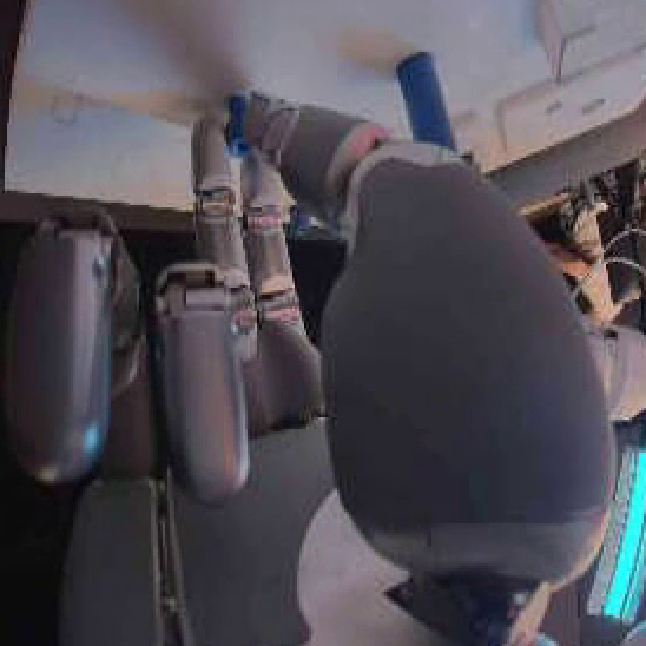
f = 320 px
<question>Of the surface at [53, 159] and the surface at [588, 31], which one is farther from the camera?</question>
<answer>surface at [53, 159]</answer>
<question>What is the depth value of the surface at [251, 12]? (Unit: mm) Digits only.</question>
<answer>79</answer>
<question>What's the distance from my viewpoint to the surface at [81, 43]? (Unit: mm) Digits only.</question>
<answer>68</answer>
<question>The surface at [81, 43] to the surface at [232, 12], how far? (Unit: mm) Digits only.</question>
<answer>53</answer>
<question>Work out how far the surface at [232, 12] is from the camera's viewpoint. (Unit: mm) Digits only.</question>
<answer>77</answer>
